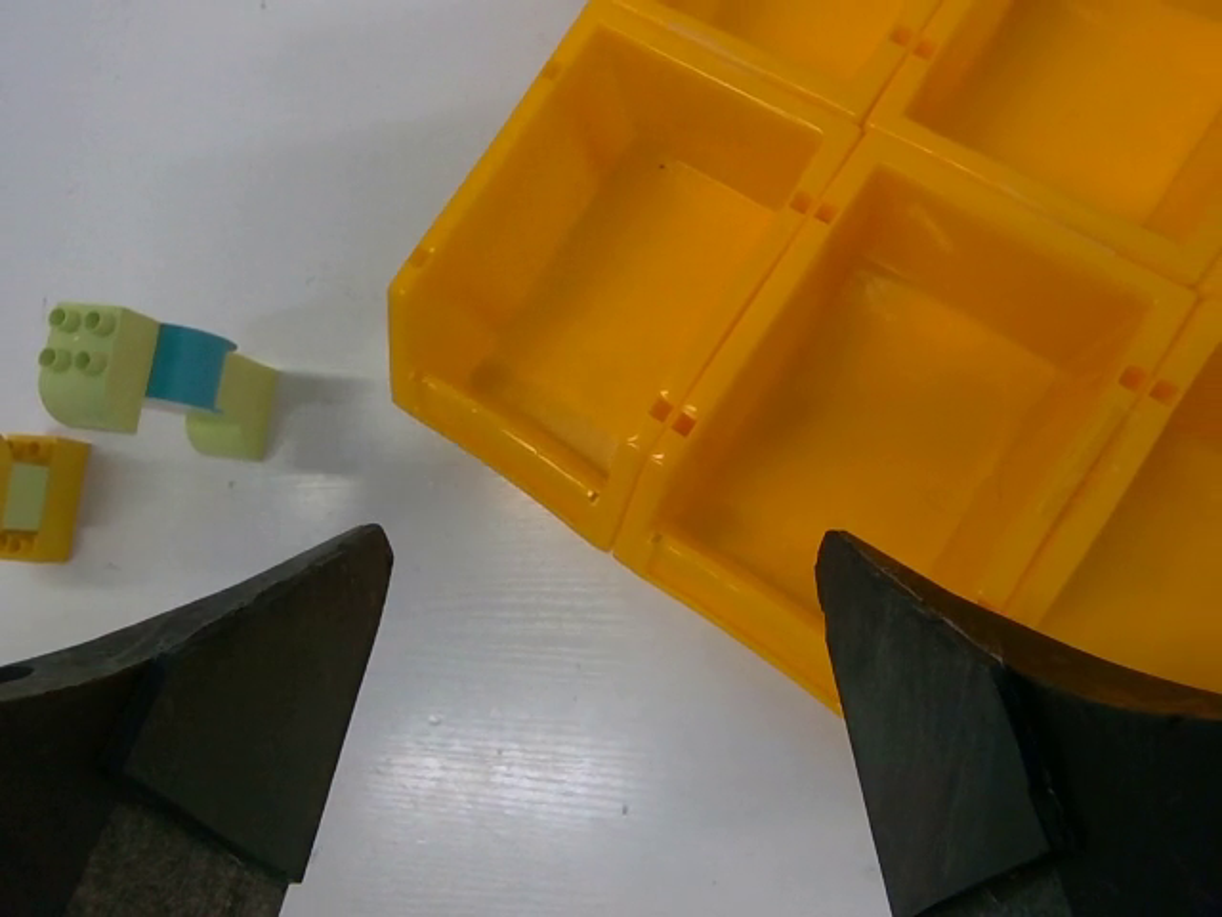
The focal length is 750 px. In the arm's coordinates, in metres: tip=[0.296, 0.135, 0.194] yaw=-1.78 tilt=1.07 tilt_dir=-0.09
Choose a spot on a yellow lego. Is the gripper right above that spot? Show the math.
Yellow lego: pixel (41, 467)
Going straight down, the gripper lands at: (694, 571)
Error right in the picture ≈ -0.323 m
Error up in the picture ≈ 0.053 m
Picture right, in the arm's axes = (cos(yaw), sin(yaw)) = (cos(-1.78), sin(-1.78)) = (-0.208, -0.978)
Picture up, in the arm's axes = (-sin(yaw), cos(yaw)) = (0.978, -0.208)
Move = error right · picture right + error up · picture up = -0.323 · (-0.208, -0.978) + 0.053 · (0.978, -0.208) = (0.119, 0.305) m
Target = tip + move = (0.296, 0.135) + (0.119, 0.305) = (0.415, 0.440) m
Length of the move = √(0.119² + 0.305²) = 0.327 m
Lined up (within 0.02 m)? 0.327 ≥ 0.02, so no
